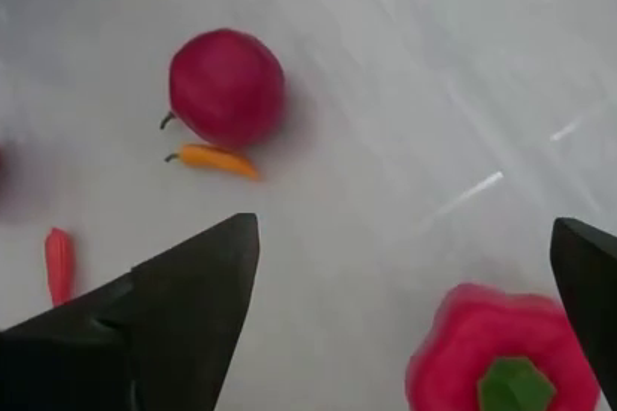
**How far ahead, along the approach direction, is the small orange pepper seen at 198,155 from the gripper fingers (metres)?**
0.182 m from the fingertips.

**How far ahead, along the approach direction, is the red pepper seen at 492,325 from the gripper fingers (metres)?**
0.053 m from the fingertips.

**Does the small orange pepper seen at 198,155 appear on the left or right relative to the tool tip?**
My answer: left.

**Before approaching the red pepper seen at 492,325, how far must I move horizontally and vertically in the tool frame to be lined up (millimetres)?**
It's 37 mm right and 71 mm down in the gripper's frame.

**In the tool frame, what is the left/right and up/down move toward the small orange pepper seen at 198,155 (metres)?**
Go 0.114 m left and 0.052 m down.

